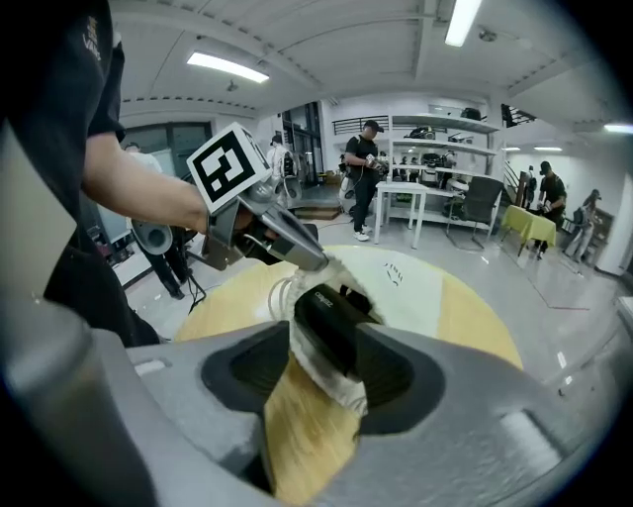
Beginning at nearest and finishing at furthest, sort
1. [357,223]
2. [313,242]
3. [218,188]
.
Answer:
1. [218,188]
2. [313,242]
3. [357,223]

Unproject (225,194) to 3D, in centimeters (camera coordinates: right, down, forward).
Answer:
(-9.0, -5.2, 12.4)

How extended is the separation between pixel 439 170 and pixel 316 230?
226.4 cm

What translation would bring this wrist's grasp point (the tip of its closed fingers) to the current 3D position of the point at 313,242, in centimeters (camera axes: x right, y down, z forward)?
(-0.2, -6.3, 10.0)

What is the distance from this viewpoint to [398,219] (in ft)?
8.990

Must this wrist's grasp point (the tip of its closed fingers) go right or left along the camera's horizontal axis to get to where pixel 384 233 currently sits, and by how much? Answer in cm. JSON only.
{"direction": "right", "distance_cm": 104.9}

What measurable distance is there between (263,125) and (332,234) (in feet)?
12.834

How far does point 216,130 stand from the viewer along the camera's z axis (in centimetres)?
238.2

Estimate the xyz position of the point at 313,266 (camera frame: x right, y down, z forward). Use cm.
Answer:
(-0.8, 2.3, 19.1)

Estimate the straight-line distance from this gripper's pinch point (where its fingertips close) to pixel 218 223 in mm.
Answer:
129

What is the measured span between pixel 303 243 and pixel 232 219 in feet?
0.265

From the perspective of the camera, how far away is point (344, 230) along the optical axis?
2.545 metres

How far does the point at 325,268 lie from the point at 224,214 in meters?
0.142

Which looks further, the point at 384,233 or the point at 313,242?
the point at 384,233

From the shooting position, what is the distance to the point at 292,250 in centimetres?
17.0

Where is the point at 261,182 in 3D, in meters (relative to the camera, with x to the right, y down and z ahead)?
(-0.064, -0.074, 0.153)

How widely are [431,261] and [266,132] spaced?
5.057 metres

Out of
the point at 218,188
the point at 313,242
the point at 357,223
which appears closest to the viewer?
the point at 218,188

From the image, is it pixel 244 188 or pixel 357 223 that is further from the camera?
pixel 357 223

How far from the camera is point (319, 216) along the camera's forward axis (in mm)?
3147

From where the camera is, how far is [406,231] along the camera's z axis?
2263 millimetres

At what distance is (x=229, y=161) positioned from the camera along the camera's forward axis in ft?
0.378

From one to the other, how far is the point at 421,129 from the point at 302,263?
2936 millimetres

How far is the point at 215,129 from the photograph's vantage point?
2.382 m

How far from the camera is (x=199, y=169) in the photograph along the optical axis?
0.372 feet
